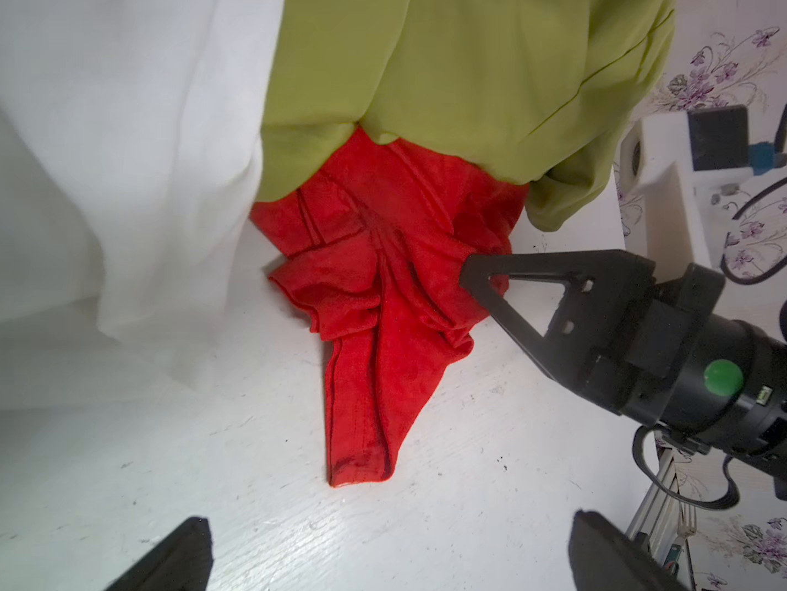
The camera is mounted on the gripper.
> Would rotating the camera to the right push the white cloth @ [69, 117] further from the centre of view?
Yes.
> Which half of the frame is the worse place to drop a tool that must not touch the part of the white cloth @ [69, 117], left or right?
Left.
